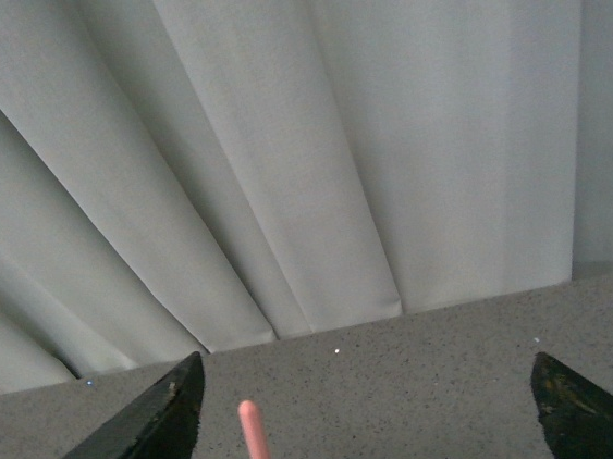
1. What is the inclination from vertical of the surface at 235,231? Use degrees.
3
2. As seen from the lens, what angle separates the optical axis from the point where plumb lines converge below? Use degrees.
54
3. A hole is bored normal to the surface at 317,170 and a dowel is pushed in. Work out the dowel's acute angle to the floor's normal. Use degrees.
90
